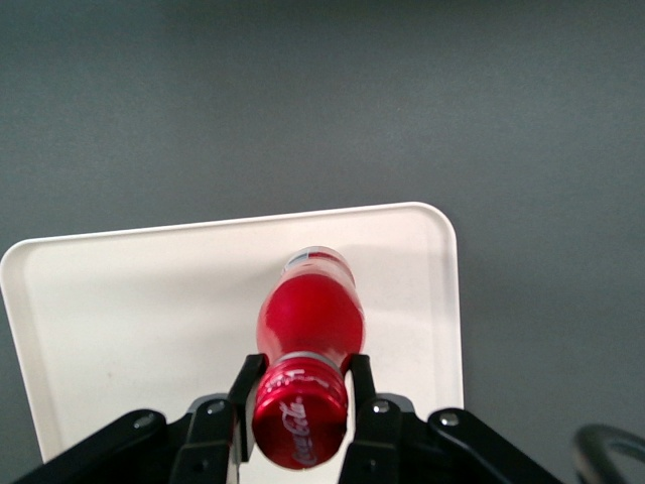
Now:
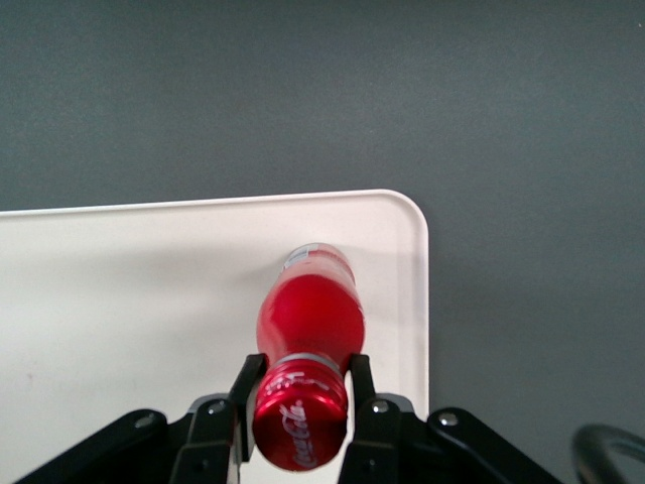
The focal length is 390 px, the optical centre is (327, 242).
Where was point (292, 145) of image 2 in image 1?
[331, 166]
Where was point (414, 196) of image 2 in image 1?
[442, 206]
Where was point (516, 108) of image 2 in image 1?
[533, 123]
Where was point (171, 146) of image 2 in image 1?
[226, 172]
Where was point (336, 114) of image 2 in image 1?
[368, 137]
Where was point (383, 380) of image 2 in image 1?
[420, 377]
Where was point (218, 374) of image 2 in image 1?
hidden
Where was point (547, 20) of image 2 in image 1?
[558, 43]
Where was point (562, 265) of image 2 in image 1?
[586, 266]
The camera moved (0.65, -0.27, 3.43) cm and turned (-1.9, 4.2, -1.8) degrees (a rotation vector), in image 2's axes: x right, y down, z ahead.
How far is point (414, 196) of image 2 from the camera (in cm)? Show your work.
Same point in image 1: (442, 206)
Lens distortion: small
Without the rotation = (442, 206) rotated by (1.9, -4.2, 1.8) degrees = (413, 197)
Parallax in x = 413 − 414 = -1 px, too small to triangulate
Depth by eye ≈ 28.4 cm
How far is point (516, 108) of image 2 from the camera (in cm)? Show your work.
Same point in image 1: (533, 123)
Lens distortion: small
Without the rotation = (533, 123) rotated by (1.9, -4.2, 1.8) degrees = (503, 119)
Parallax in x = 503 − 516 = -13 px
Pixels from centre = 503 − 327 = 176 px
Depth = (focal length × move right − pixels from centre × move ahead) / parallax = (390 × 0.65 − 176 × 3.43) / (-13) = (253.5 − 603.68) / (-13) = -350.18 / (-13) = 26.9 cm
